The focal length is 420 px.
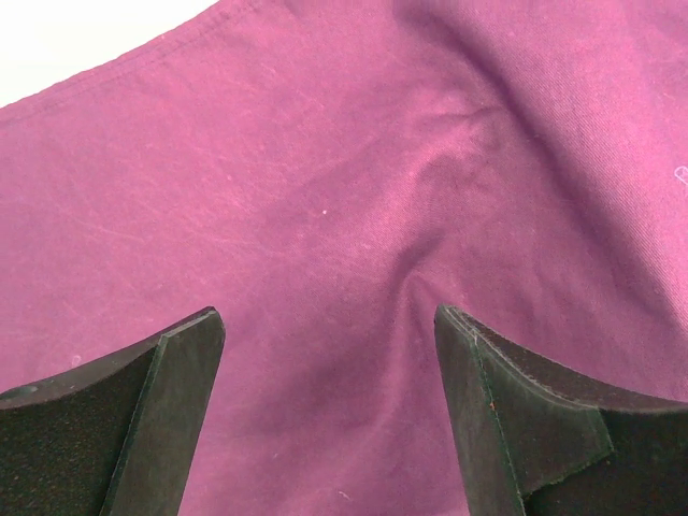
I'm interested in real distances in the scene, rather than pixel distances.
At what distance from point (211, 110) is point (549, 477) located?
0.22m

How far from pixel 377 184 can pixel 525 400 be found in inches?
5.42

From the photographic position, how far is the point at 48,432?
0.204 feet

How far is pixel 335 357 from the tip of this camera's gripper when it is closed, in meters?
0.06

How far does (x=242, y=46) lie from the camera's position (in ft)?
0.73

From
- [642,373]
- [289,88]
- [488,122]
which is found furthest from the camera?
[289,88]

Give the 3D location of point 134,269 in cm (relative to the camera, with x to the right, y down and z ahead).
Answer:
(-11.5, 0.3, 22.5)

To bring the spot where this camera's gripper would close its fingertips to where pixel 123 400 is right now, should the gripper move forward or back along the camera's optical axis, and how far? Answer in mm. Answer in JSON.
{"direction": "back", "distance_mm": 66}

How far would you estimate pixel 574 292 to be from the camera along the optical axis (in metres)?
0.19

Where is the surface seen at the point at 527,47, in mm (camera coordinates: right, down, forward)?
(73, -87, 169)

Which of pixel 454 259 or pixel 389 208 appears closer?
pixel 389 208

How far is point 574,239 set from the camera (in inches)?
7.44

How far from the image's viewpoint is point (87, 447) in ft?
0.23

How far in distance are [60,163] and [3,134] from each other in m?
0.04

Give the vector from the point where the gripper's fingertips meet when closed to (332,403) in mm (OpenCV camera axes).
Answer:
(0, 51, 59)

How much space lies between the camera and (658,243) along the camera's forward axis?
0.516 ft

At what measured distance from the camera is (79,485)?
70mm

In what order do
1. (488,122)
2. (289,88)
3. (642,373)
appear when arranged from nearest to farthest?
(642,373) < (488,122) < (289,88)

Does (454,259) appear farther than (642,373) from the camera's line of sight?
Yes

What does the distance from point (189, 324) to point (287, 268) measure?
96 millimetres

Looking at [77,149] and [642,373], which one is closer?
[642,373]

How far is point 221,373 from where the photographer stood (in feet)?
0.70

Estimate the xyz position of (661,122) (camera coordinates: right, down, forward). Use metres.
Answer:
(0.124, -0.056, 0.164)

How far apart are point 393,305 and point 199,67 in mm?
164

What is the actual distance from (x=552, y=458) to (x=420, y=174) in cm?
14.6

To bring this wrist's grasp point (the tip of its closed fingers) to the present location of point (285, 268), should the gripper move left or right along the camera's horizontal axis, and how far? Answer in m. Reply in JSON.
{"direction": "left", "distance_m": 0.025}

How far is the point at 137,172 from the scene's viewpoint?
22.6 cm
